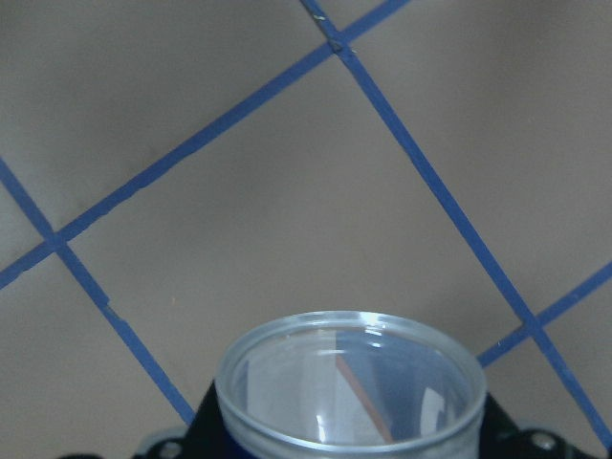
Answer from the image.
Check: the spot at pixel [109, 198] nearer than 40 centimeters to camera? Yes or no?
Yes
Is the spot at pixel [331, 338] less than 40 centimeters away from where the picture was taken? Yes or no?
Yes
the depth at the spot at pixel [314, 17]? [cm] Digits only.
30.3
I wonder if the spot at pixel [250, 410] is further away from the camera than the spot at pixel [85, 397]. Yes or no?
No
